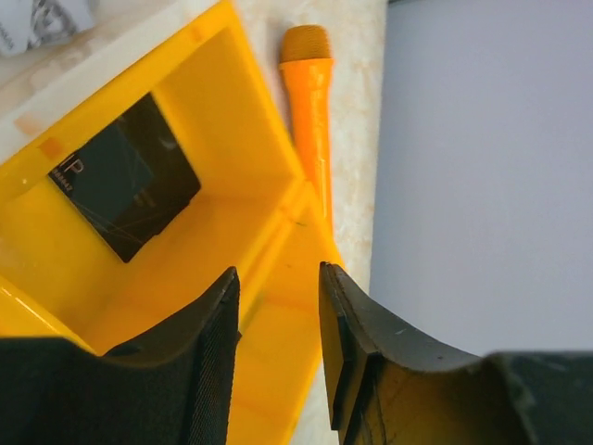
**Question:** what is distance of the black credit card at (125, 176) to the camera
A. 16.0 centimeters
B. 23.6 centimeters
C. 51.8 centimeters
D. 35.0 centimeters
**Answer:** B. 23.6 centimeters

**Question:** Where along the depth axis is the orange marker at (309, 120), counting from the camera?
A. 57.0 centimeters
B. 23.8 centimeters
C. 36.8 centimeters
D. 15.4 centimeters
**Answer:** C. 36.8 centimeters

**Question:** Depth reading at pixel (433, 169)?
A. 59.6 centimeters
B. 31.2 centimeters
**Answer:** A. 59.6 centimeters

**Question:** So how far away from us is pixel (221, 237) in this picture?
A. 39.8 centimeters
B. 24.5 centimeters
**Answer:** B. 24.5 centimeters

